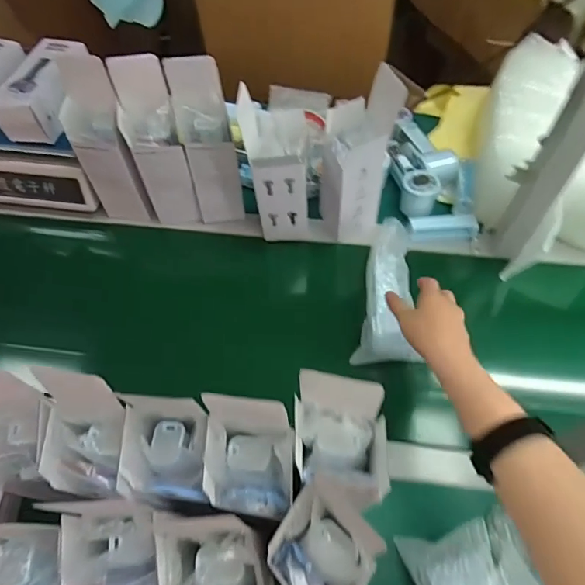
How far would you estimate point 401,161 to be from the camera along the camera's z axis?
2.441 ft

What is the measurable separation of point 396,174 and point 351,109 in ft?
0.616

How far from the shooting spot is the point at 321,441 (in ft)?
1.354

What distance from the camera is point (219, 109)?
0.630 meters

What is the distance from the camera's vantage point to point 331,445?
0.411 meters

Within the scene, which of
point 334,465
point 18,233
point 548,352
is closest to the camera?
point 334,465

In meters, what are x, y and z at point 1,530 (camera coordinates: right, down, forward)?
(-0.239, 0.196, 0.366)

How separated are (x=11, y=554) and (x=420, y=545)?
39.4cm

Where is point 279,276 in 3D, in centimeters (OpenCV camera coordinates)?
(-2.4, -3.0, 83.3)

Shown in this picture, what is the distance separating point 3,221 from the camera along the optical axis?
95.1 centimetres

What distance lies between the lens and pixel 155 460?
404 millimetres

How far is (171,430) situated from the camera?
1.411 ft

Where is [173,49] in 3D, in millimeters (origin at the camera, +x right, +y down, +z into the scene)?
(-405, -826, 1510)

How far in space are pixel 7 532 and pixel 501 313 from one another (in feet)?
2.440

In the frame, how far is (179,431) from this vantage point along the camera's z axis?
16.82 inches

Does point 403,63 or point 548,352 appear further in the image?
point 403,63

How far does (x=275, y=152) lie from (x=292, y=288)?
31.4cm

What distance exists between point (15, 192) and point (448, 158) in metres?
0.727

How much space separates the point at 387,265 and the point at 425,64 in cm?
142.1

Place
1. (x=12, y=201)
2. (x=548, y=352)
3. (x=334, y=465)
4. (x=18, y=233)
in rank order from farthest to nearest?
(x=18, y=233), (x=548, y=352), (x=12, y=201), (x=334, y=465)

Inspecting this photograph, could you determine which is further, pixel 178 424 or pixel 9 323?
pixel 9 323

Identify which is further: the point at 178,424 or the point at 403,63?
the point at 403,63

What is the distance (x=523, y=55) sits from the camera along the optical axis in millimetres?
707
